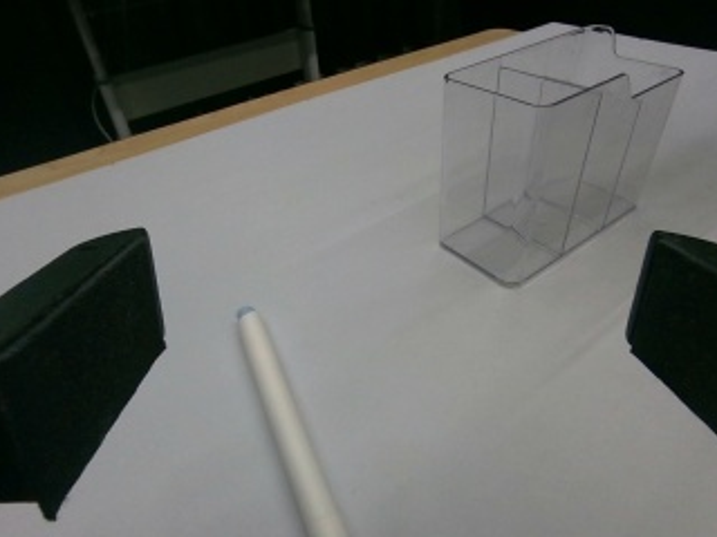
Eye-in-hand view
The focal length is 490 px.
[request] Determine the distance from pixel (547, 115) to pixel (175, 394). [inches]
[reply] Roughly 8.2 in in a straight line.
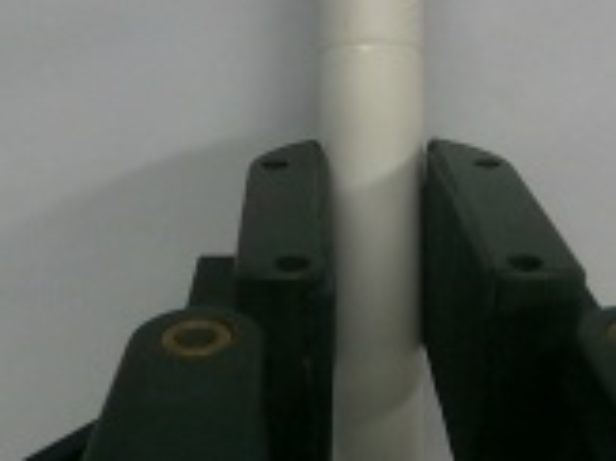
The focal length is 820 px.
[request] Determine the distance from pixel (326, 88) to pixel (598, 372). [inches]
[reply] Roughly 1.8 in in a straight line.
